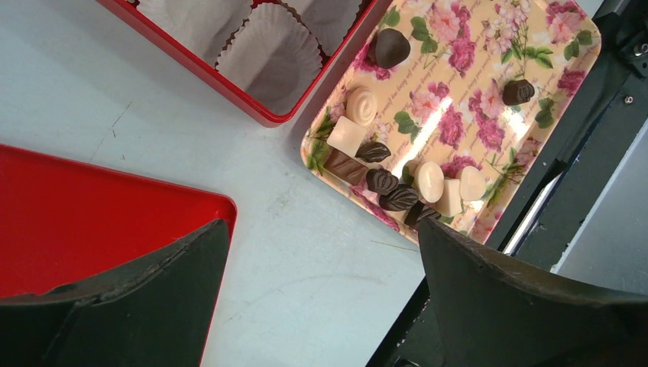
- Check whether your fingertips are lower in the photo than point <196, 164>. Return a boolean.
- True.
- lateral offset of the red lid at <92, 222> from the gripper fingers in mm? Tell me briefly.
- Close to 181 millimetres to the left.
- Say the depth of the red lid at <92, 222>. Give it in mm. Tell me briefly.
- Looks like 255 millimetres.
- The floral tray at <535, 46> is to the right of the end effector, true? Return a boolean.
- true
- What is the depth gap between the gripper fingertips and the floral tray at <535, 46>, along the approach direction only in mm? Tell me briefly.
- About 245 millimetres.
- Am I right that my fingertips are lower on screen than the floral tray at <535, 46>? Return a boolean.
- True.
